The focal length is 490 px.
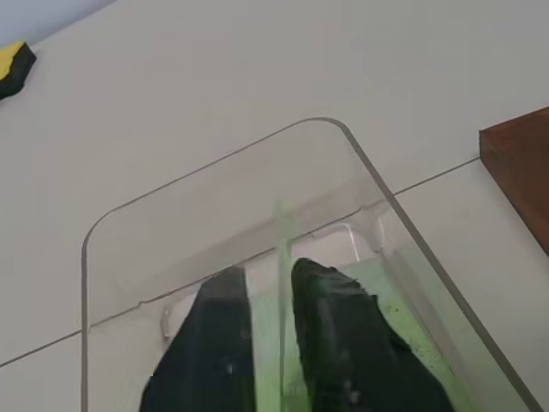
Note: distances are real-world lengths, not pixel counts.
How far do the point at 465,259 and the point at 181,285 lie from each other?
5.00 inches

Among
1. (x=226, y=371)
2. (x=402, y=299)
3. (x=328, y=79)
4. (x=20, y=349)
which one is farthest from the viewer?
(x=328, y=79)

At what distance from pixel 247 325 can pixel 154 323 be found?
16.2 centimetres

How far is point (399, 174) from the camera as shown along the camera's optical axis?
0.238 m

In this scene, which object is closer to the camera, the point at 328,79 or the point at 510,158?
the point at 510,158

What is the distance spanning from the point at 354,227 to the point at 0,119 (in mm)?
381

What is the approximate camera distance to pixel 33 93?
45.3 cm

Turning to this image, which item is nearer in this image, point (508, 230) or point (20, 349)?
point (508, 230)

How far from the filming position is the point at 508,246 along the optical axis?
7.72 inches

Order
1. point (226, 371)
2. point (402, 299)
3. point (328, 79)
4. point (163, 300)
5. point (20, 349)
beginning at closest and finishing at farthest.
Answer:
point (226, 371)
point (402, 299)
point (163, 300)
point (20, 349)
point (328, 79)

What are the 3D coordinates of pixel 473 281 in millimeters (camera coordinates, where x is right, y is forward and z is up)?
(77, 193, -30)

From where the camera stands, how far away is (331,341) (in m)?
0.069

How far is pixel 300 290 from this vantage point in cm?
8.6

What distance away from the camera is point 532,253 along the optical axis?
0.191 meters

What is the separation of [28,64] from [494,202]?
0.462 metres

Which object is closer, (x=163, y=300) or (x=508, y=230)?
(x=508, y=230)

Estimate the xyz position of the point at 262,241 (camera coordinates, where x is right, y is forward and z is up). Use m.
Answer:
(-0.007, 0.235, -0.017)

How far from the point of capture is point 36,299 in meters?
0.269

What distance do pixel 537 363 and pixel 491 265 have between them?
0.133ft

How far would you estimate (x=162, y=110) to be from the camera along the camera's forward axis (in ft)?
1.152

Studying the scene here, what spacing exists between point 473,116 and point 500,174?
0.147 ft

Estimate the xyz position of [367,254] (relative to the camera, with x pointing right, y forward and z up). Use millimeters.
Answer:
(39, 213, -22)

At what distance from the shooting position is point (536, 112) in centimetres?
21.1
